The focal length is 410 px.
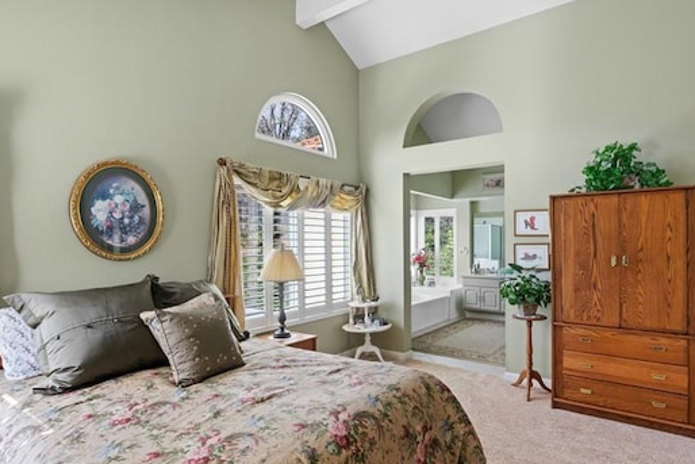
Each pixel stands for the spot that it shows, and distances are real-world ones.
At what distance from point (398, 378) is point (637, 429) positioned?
2183mm

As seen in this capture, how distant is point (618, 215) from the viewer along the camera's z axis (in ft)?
9.89

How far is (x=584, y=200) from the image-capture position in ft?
10.4

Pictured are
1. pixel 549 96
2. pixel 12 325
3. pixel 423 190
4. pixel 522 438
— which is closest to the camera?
pixel 12 325

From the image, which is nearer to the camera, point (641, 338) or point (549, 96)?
point (641, 338)

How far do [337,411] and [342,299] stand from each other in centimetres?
328

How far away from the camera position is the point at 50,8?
281cm

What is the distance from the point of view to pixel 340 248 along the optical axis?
4963mm

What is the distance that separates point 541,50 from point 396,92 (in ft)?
5.39

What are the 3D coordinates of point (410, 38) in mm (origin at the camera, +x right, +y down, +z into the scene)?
(719, -2171, 4624)

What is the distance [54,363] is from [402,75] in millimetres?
4268

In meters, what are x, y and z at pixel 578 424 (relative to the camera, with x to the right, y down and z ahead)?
(1.77, 1.47, 2.99)

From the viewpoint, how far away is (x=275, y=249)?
3777mm

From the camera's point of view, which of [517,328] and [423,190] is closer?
[517,328]

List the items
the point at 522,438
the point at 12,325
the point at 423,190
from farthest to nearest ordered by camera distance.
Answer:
the point at 423,190, the point at 522,438, the point at 12,325

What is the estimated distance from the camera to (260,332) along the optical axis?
13.0ft

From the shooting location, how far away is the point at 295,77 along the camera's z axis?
172 inches

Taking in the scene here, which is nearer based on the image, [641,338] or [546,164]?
[641,338]

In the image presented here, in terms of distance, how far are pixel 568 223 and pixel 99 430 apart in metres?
3.30

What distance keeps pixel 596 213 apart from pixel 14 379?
3.90 metres

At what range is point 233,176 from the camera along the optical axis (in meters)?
3.68

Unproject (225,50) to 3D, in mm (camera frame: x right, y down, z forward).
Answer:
(-1065, -1592, 3732)

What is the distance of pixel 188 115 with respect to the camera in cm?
346
